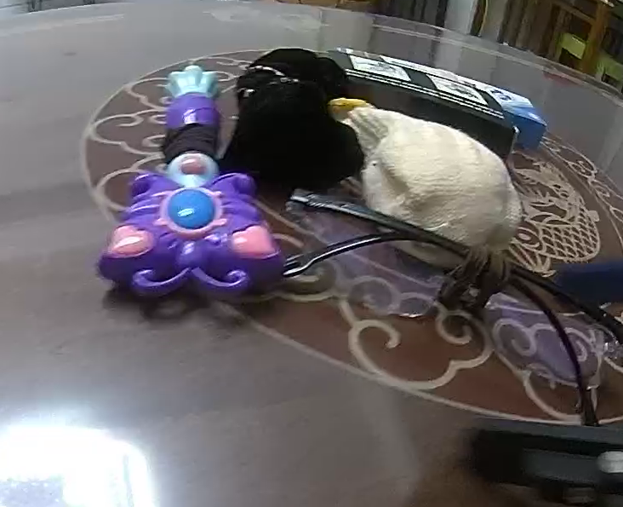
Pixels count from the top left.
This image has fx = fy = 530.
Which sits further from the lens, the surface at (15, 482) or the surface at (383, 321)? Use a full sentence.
From the camera's viewpoint, the farther of the surface at (383, 321) and the surface at (15, 482) is the surface at (383, 321).
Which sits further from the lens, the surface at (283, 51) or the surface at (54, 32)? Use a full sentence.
From the camera's viewpoint, the farther of the surface at (54, 32) and the surface at (283, 51) is the surface at (54, 32).
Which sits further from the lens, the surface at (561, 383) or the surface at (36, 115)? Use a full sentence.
From the camera's viewpoint, the farther of the surface at (36, 115) and the surface at (561, 383) is the surface at (36, 115).
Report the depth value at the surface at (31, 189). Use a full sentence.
The z-distance from the camera to the surface at (31, 189) is 20.0 cm.
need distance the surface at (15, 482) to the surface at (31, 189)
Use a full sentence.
The distance from the surface at (15, 482) to the surface at (31, 189) is 13.6 cm.
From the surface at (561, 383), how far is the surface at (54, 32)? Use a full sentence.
The 3D distance between the surface at (561, 383) and the surface at (54, 32) comes to 43.6 cm.
